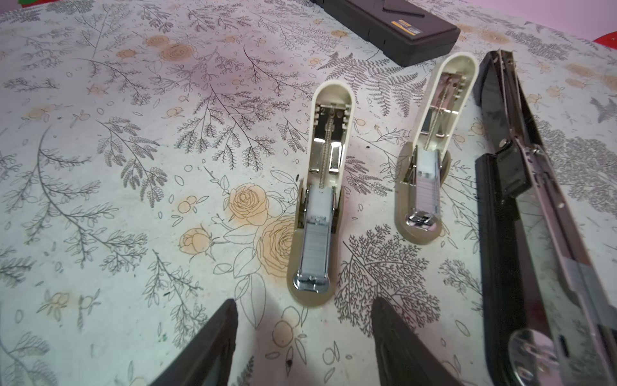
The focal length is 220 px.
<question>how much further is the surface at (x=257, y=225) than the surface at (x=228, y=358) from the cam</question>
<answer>about 2.2 inches</answer>
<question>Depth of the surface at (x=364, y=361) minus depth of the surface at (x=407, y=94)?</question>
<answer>about -4.8 inches</answer>
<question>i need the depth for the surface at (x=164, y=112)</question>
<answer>about 7.8 inches</answer>
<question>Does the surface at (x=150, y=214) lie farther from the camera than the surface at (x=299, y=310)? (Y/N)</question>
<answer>Y</answer>
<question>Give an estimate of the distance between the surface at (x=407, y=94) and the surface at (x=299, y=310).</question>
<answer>about 8.7 inches</answer>
